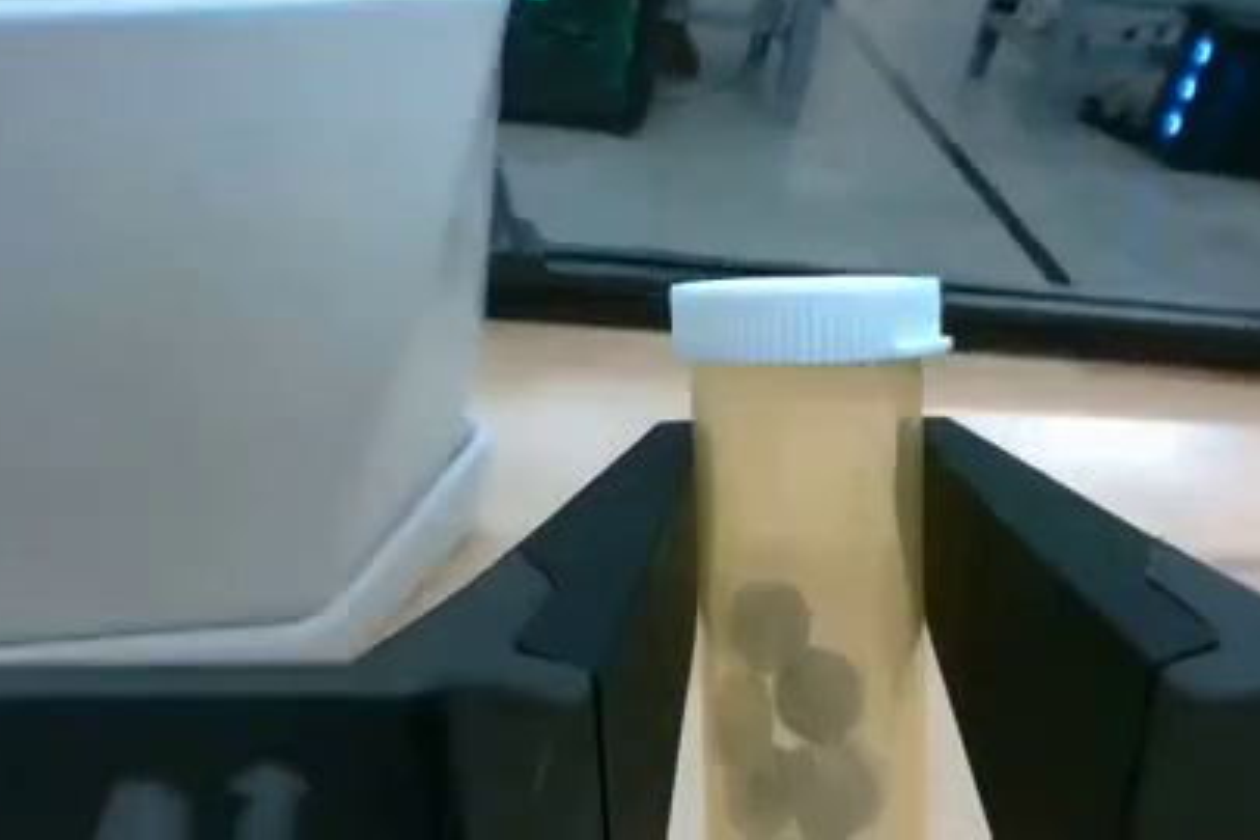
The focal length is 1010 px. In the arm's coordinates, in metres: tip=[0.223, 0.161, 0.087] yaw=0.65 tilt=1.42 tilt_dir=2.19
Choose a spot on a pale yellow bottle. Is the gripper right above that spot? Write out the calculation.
Pale yellow bottle: at (804, 353)
Where the gripper would land: (800, 465)
Error right in the picture ≈ -0.005 m
Error up in the picture ≈ -0.008 m (as if seen from straight overhead; perspective puts the point's pixel above the landing spot)
Picture right, in the arm's axes = (cos(yaw), sin(yaw)) = (cos(0.65), sin(0.65)) = (0.796, 0.605)
Picture up, in the arm's axes = (-sin(yaw), cos(yaw)) = (-0.605, 0.796)
Move = error right × picture right + error up × picture up = -0.005 × (0.796, 0.605) + (-0.008) × (-0.605, 0.796) = (0.001, -0.009) m
New position = tip + move = (0.223, 0.161) + (0.001, -0.009) = (0.224, 0.152) m
Distance to move = √(0.001² + (-0.009)²) = 0.009 m
Lined up (within 0.02 m)? 0.009 < 0.02, so yes
